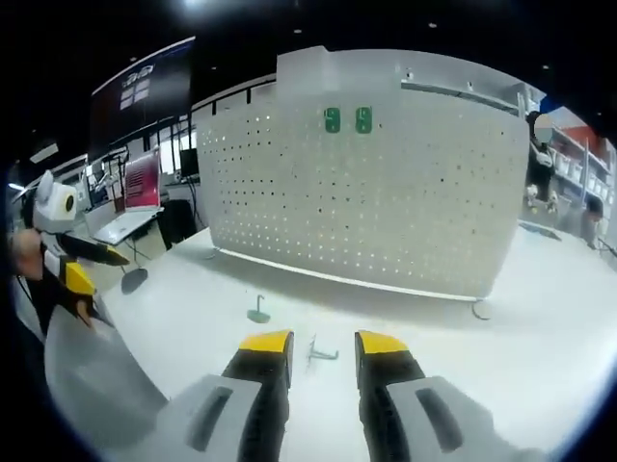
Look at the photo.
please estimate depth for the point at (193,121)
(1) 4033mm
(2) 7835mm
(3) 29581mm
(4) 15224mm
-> (1) 4033mm
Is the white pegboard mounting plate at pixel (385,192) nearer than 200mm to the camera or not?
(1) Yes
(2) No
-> (2) No
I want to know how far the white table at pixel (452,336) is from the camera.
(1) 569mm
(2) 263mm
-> (2) 263mm
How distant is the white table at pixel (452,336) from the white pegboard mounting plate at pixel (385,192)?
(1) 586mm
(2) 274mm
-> (2) 274mm
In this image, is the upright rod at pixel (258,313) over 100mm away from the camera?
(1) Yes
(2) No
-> (1) Yes
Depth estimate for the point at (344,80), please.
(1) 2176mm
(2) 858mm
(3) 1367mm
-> (1) 2176mm
